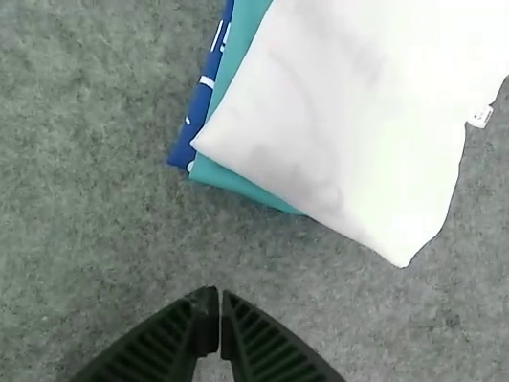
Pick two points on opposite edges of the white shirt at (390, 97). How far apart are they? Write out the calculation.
True span ≈ 13.0 cm
Opposite edges: (261, 24), (463, 138)
Span in the image = √((463 − 261)² + (138 − 24)²) = 232 px
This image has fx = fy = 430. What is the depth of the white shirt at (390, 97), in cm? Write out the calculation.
Depth = focal length × true span / span in the image = 430 × 13.0 / 232 = 24.1 cm
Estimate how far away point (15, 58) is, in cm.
24.0
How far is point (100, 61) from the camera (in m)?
0.251
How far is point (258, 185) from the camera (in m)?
0.238
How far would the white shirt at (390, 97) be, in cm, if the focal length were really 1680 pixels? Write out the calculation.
Depth = focal length × true span / span in the image = 1680 × 13.0 / 232 = 94.1 cm
